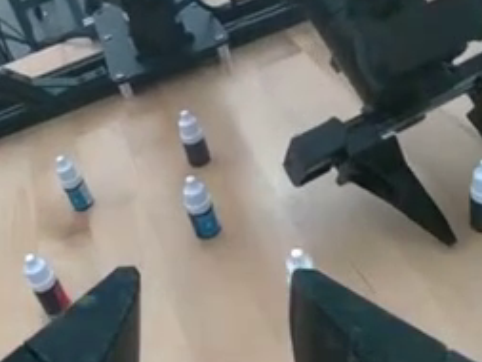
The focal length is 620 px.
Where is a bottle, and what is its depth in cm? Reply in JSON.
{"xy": [195, 197], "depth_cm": 42.3}
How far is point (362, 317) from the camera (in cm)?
8.4
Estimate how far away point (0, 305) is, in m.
0.456
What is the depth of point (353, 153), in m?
0.362
